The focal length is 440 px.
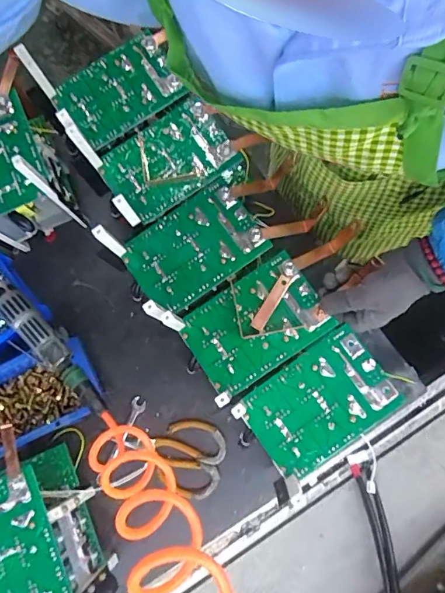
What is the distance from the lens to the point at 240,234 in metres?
0.55

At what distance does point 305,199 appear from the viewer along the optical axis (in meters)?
0.69

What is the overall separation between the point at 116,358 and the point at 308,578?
0.41 m

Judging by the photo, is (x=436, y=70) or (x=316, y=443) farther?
(x=316, y=443)

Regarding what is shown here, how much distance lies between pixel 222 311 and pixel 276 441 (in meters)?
0.17

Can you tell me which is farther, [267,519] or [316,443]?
[267,519]

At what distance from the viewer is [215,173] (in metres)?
0.57

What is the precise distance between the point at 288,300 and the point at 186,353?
20.8 cm

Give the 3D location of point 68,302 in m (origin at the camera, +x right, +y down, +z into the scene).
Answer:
(-0.241, 0.009, 0.683)

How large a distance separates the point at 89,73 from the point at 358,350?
50.7 cm

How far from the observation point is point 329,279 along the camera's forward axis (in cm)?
53.1

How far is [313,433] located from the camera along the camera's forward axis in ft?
1.66

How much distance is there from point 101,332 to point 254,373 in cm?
26.9

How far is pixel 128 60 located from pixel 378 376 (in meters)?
0.52

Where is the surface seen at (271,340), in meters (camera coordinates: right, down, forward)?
(0.059, 0.053, 0.526)

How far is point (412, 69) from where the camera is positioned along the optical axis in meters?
0.23

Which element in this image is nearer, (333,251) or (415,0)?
(415,0)

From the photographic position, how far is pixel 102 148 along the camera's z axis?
575mm

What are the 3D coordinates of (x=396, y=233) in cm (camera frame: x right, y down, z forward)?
(24.7, -9.0, 62.2)

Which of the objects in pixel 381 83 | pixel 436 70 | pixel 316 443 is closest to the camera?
pixel 436 70

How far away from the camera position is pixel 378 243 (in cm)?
66.0

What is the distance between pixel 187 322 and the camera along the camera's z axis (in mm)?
534

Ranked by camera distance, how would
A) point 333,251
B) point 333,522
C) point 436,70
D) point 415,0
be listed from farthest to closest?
1. point 333,522
2. point 333,251
3. point 436,70
4. point 415,0
